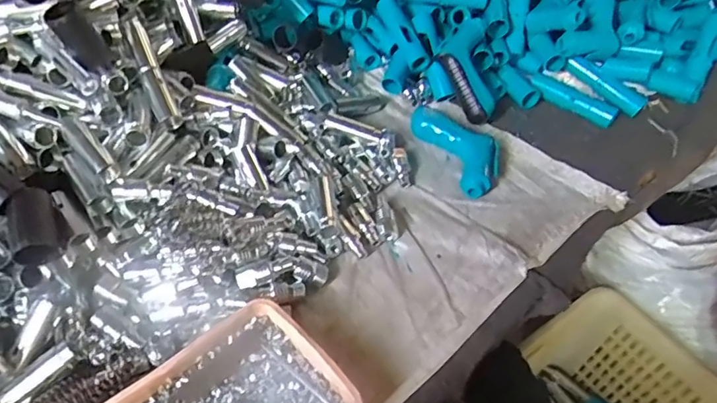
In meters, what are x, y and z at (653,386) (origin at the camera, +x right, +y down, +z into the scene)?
(0.502, 0.314, 0.879)

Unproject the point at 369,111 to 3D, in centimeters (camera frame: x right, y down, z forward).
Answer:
(1.4, -11.9, 68.2)

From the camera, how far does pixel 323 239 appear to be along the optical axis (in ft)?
1.716

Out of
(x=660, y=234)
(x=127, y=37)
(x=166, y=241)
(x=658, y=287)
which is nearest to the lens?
(x=166, y=241)

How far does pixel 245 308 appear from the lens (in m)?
0.445

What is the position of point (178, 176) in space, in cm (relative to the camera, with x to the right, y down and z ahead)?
(-17.9, -2.5, 51.3)

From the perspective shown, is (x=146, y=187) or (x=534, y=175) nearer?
(x=146, y=187)

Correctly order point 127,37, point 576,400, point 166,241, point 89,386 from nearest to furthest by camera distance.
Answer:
point 89,386 → point 166,241 → point 127,37 → point 576,400

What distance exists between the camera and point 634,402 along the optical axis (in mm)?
915

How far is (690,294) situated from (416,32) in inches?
25.12

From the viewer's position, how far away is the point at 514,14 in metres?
0.756

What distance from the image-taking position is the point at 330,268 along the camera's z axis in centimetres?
52.4

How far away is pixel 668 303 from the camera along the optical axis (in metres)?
0.901

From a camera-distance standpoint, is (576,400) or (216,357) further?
(576,400)

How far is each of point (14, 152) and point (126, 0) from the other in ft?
0.727

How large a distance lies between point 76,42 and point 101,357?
0.300 meters

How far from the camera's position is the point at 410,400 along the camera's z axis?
0.445 metres

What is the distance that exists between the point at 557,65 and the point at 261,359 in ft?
1.821

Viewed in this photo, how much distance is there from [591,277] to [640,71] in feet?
1.376

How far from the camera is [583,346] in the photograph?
980 millimetres

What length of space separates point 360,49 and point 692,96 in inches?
18.11

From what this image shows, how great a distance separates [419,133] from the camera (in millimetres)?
661

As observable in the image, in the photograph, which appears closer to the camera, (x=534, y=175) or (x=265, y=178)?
(x=265, y=178)
